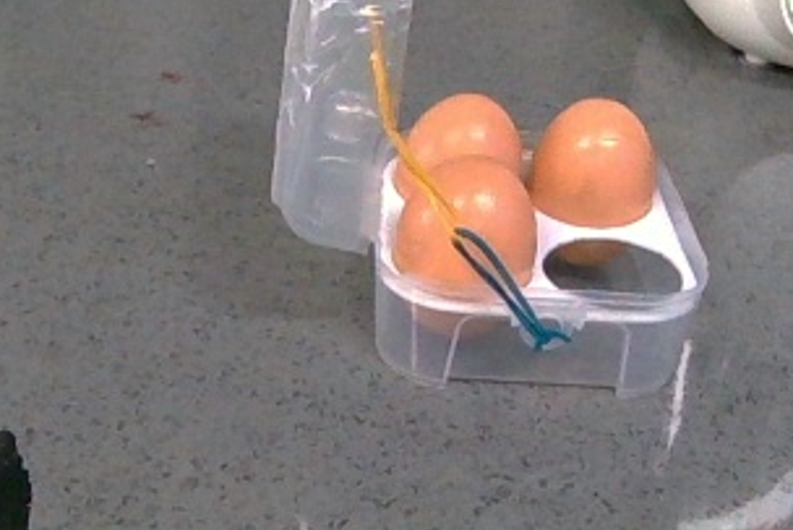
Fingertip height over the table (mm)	132
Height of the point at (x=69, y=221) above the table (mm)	0
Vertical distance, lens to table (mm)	204
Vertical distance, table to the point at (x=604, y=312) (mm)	32
